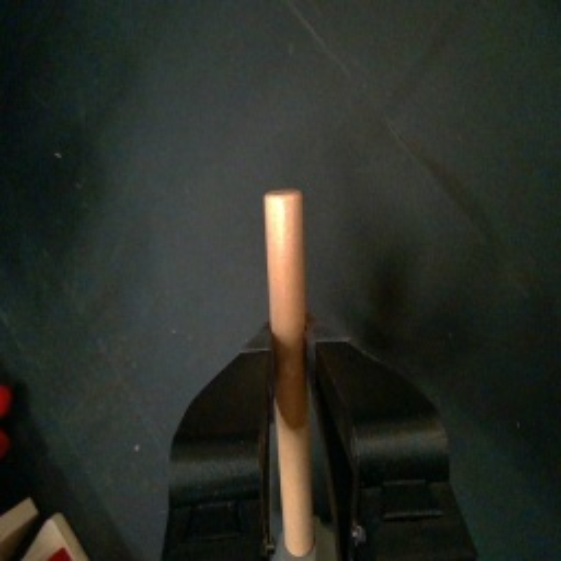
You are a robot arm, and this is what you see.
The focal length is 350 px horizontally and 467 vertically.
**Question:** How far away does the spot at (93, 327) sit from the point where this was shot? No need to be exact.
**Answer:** approximately 25 cm

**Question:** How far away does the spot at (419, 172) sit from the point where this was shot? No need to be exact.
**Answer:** approximately 19 cm

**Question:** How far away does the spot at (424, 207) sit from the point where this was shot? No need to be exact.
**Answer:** approximately 18 cm

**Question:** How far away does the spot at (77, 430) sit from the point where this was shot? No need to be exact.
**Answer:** approximately 25 cm

